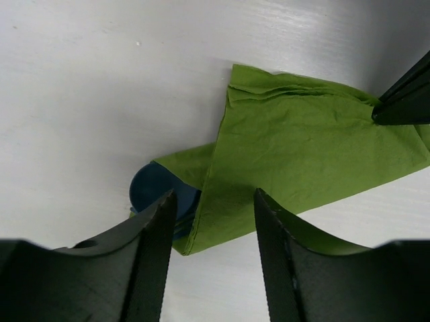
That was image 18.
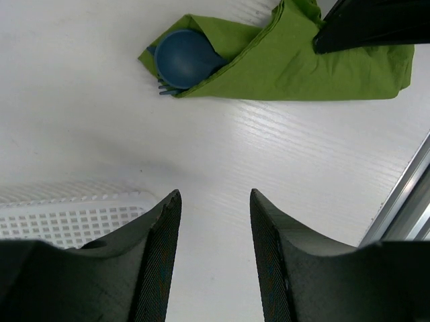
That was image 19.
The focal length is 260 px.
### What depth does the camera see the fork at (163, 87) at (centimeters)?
Depth: 21.5 centimeters.

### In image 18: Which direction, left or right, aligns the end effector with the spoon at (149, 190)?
left

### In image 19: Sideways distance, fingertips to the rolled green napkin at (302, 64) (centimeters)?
Close to 6.1 centimeters right.

